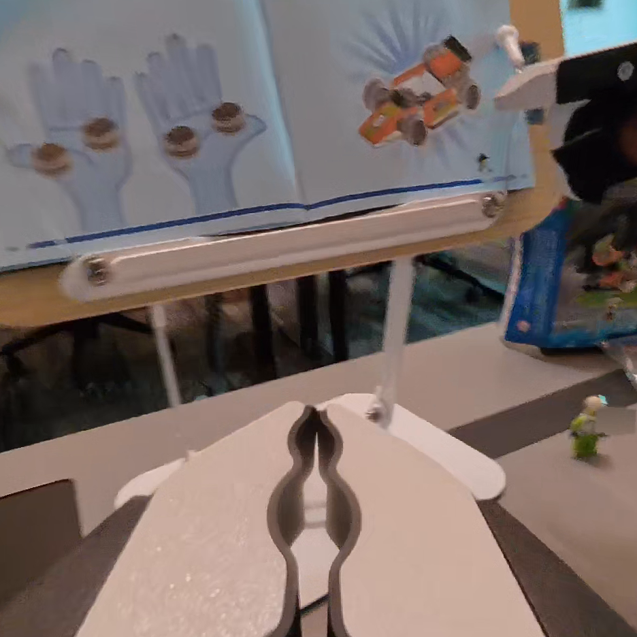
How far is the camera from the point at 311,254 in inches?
10.48

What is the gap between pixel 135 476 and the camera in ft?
1.245

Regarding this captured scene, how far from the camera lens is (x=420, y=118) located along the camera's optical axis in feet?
0.988

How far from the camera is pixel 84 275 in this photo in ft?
0.762

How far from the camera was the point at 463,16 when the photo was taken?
31.8cm

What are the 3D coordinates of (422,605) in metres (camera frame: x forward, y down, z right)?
(0.068, 0.040, 0.014)

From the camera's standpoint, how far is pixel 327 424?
114 millimetres

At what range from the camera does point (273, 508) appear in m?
0.088

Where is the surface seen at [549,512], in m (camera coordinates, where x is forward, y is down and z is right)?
(0.316, 0.122, 0.142)

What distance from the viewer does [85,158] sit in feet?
0.807

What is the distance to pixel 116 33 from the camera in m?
0.257
